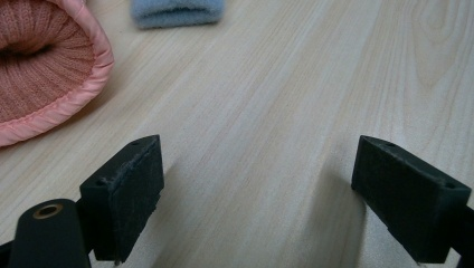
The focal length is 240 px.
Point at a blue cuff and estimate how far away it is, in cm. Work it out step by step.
Location: (180, 12)
Edges: (131, 14), (221, 14)
Apparent size = 221 − 131 = 90 px
Actual size ≈ 5.3 cm
Distance = focal length × actual size ÷ apparent size = 240 × 5.3 ÷ 90 = 14.1 cm
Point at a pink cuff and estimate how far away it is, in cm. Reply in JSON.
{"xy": [45, 67], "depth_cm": 10.1}
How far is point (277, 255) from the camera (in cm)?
9.3
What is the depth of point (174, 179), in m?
0.106
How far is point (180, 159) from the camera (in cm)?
11.0
